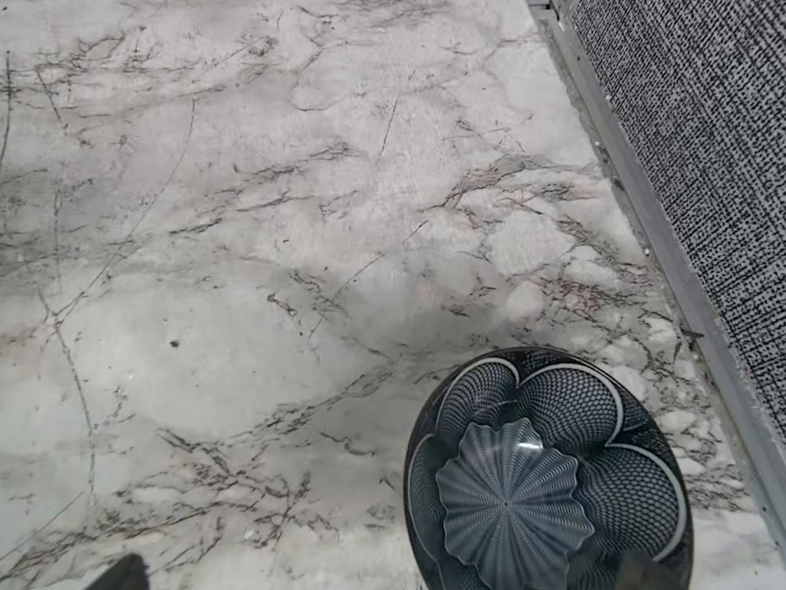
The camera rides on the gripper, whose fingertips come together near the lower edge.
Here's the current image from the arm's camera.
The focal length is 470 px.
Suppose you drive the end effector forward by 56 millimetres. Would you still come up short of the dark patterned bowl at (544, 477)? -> Yes
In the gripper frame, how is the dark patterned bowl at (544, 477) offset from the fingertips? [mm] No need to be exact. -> Right 75 millimetres, then down 76 millimetres, then forward 107 millimetres
